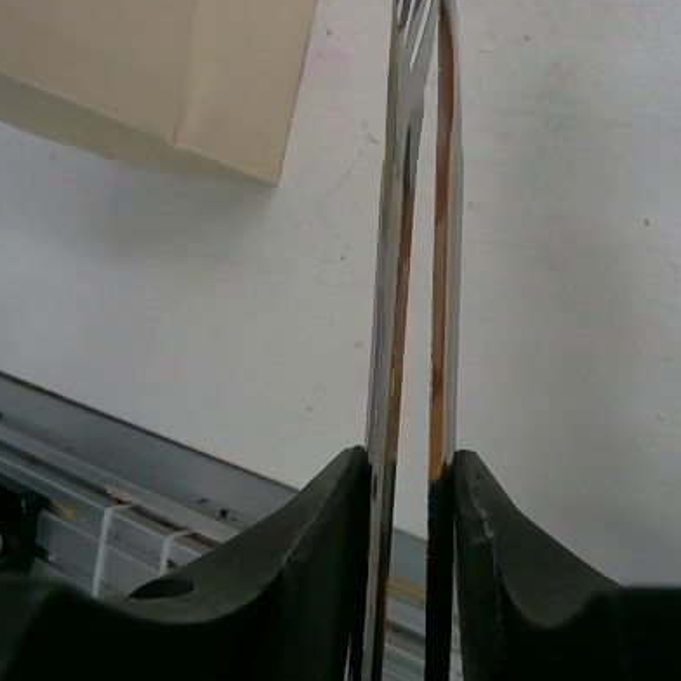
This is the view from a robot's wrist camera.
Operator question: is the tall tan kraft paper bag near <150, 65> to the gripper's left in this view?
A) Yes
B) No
A

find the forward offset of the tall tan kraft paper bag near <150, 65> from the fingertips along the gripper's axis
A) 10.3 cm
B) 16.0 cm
B

